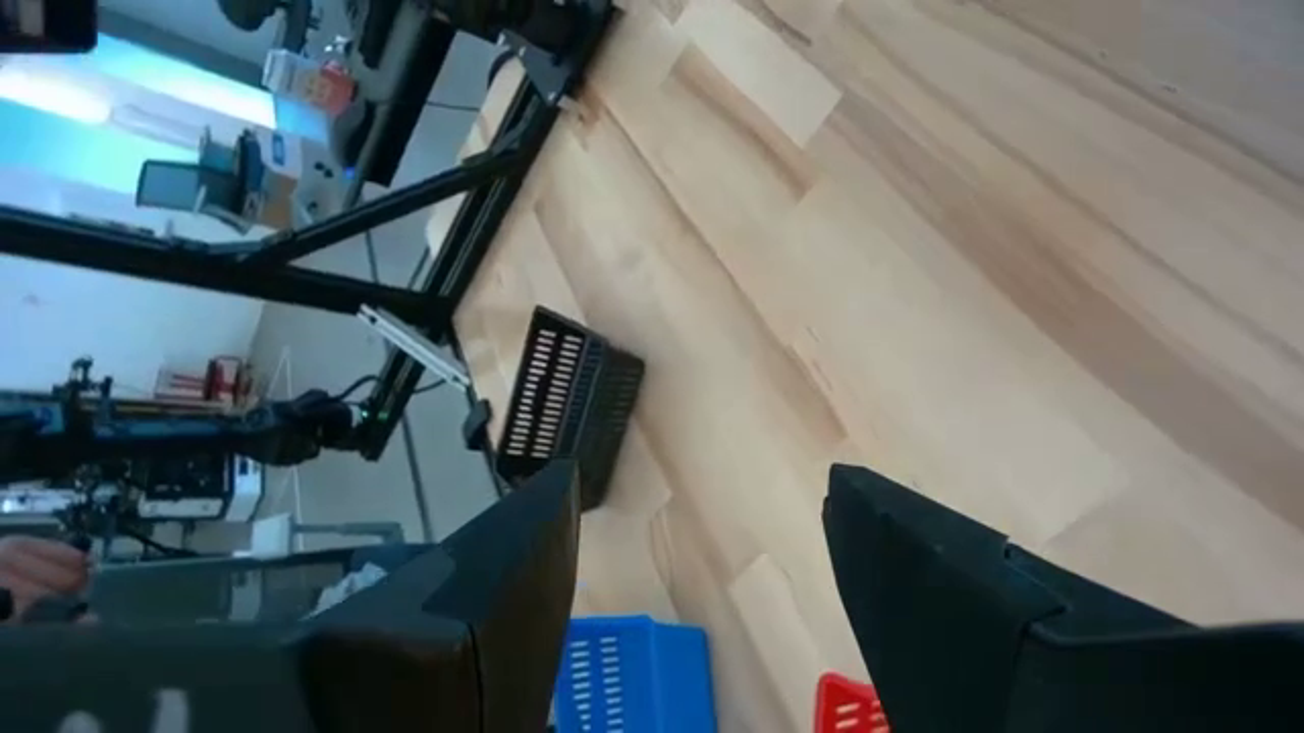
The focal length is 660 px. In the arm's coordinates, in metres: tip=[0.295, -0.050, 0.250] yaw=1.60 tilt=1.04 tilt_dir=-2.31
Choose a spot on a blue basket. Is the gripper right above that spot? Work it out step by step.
Blue basket: at (626, 670)
Going straight down, the gripper lands at: (1163, 531)
Error right in the picture ≈ -0.345 m
Error up in the picture ≈ -0.090 m
Picture right, in the arm's axes = (cos(yaw), sin(yaw)) = (cos(1.60), sin(1.60)) = (-0.029, 1.000)
Picture up, in the arm's axes = (-sin(yaw), cos(yaw)) = (-1.000, -0.029)
Move = error right · picture right + error up · picture up = -0.345 · (-0.029, 1.000) + (-0.090) · (-1.000, -0.029) = (0.100, -0.342) m
New position = tip + move = (0.295, -0.050) + (0.100, -0.342) = (0.395, -0.392) m
Length of the move = √(0.100² + (-0.342)²) = 0.356 m
Lined up (within 0.02 m)? 0.356 ≥ 0.02, so no
